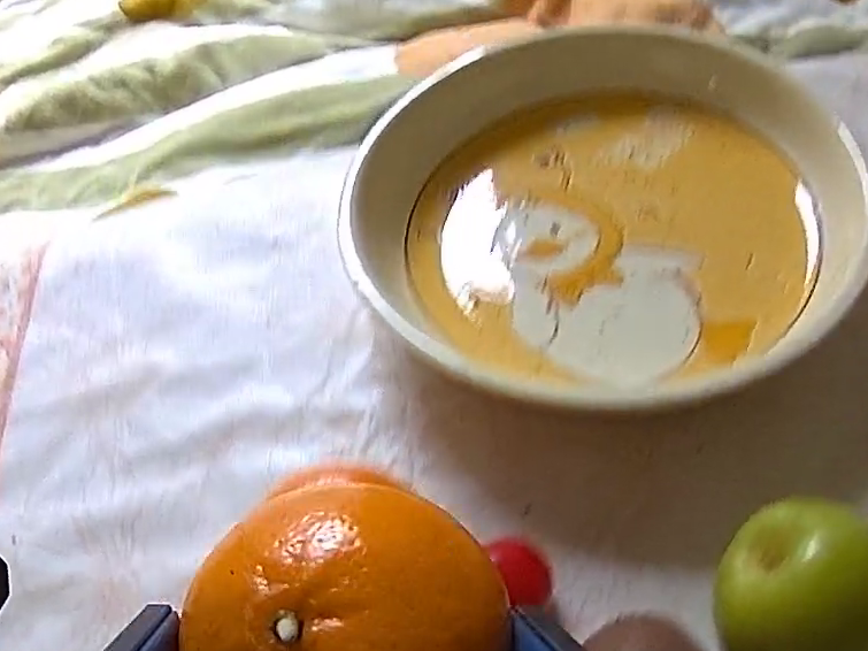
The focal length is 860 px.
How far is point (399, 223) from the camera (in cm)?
33.0
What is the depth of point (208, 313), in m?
0.35
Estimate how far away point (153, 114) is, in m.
0.79
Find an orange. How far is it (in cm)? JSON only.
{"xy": [346, 628], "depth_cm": 11.8}
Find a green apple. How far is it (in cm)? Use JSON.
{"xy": [806, 582], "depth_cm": 18.1}
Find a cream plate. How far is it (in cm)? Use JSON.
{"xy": [608, 347], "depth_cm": 28.0}
